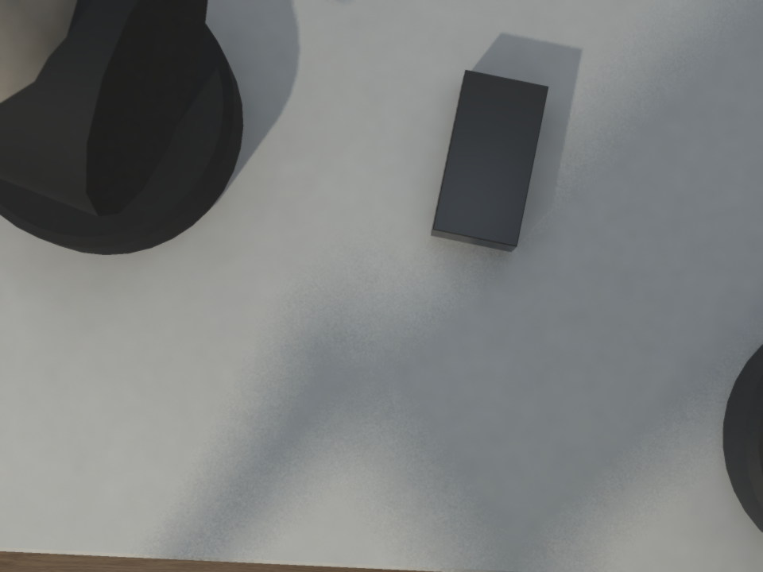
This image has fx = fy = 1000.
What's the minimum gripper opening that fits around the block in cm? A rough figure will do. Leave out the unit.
4
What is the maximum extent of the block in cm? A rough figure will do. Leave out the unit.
7
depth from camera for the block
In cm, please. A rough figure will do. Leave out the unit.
43
